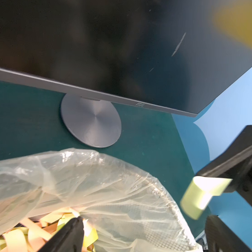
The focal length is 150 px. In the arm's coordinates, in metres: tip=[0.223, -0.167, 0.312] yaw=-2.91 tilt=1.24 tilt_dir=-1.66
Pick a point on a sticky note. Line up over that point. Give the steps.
Sticky note: pixel (201, 194)
Going straight down, the gripper lands at: (48, 239)
Error right in the picture ≈ 0.039 m
Error up in the picture ≈ 0.017 m
Picture right, in the arm's axes = (cos(yaw), sin(yaw)) = (cos(-2.91), sin(-2.91)) = (-0.973, -0.230)
Picture up, in the arm's axes = (-sin(yaw), cos(yaw)) = (0.230, -0.973)
Move = error right · picture right + error up · picture up = 0.039 · (-0.973, -0.230) + 0.017 · (0.230, -0.973) = (-0.034, -0.026) m
Target = tip + move = (0.223, -0.167) + (-0.034, -0.026) = (0.189, -0.193) m
Length of the move = √((-0.034)² + (-0.026)²) = 0.043 m
Lined up to begin with (within 0.02 m)? 0.043 ≥ 0.02, so no
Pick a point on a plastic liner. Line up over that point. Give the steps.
Plastic liner: pixel (71, 173)
Going straight down, the gripper lands at: (48, 239)
Error right in the picture ≈ -0.038 m (measured in the arm's xy plane; from this camera angle, the point appears right of the landing spot)
Error up in the picture ≈ 0.031 m
Picture right, in the arm's axes = (cos(yaw), sin(yaw)) = (cos(-2.91), sin(-2.91)) = (-0.973, -0.230)
Picture up, in the arm's axes = (-sin(yaw), cos(yaw)) = (0.230, -0.973)
Move = error right · picture right + error up · picture up = -0.038 · (-0.973, -0.230) + 0.031 · (0.230, -0.973) = (0.044, -0.021) m
Target = tip + move = (0.223, -0.167) + (0.044, -0.021) = (0.267, -0.188) m
Length of the move = √(0.044² + (-0.021)²) = 0.049 m
Lined up to begin with (within 0.02 m)? 0.049 ≥ 0.02, so no
